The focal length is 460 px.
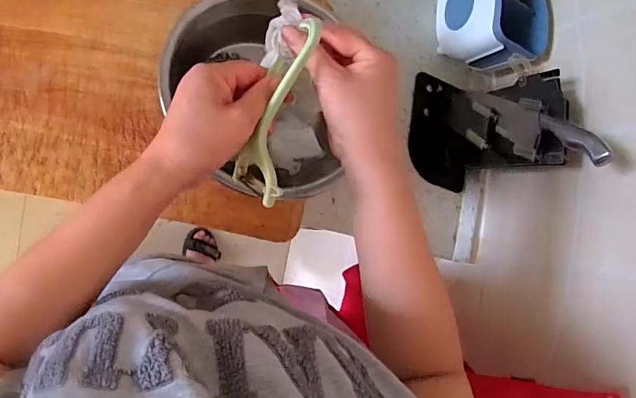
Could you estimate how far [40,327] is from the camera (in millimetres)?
253

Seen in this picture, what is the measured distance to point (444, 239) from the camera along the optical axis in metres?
0.655

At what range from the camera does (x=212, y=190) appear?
0.503m

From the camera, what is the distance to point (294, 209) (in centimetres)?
53.4

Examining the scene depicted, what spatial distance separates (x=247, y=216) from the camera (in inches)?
20.10

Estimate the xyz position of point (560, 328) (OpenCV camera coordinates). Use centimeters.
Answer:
(28.6, 12.3, 45.6)

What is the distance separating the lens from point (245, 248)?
1.403 m

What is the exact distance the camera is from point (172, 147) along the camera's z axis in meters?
0.287

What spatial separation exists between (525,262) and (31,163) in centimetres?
59.5

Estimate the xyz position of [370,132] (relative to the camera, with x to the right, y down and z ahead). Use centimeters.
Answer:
(3.9, -4.7, 32.4)

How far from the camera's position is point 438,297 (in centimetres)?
35.9

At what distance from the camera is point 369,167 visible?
12.87 inches

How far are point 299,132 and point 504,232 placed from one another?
0.312 m

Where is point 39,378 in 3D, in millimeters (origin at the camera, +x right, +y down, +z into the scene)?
(-137, 88, 186)
